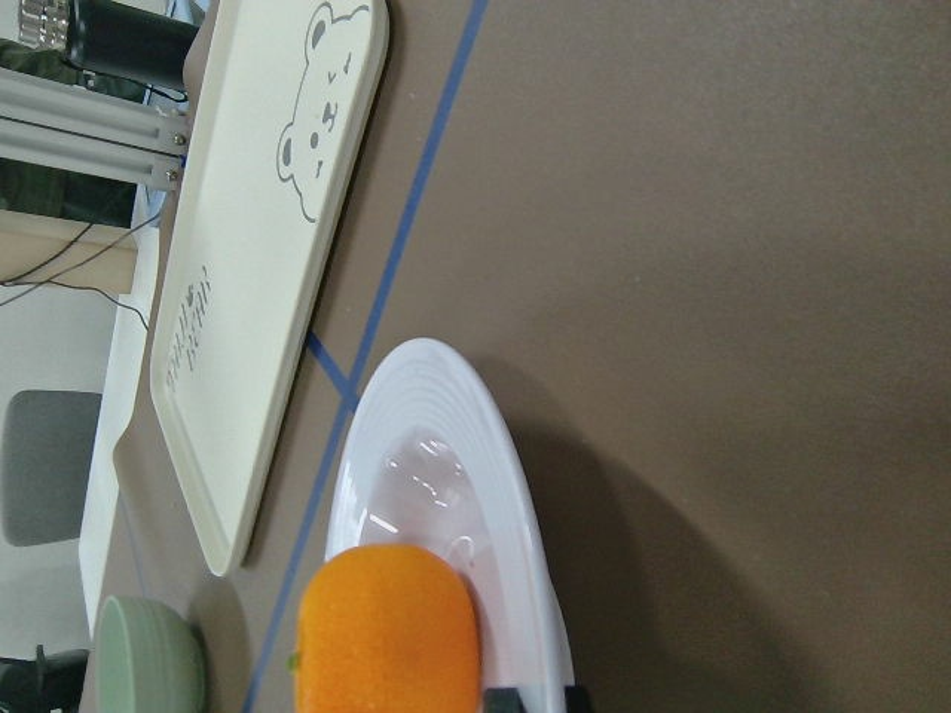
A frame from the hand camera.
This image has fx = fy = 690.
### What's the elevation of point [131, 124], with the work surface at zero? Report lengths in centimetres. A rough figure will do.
5

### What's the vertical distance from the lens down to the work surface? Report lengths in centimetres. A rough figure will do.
16

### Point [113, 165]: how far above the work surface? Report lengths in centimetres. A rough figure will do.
6

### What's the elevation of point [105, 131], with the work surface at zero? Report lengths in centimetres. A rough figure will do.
7

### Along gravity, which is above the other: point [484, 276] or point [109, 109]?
point [109, 109]

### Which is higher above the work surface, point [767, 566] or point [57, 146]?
point [57, 146]

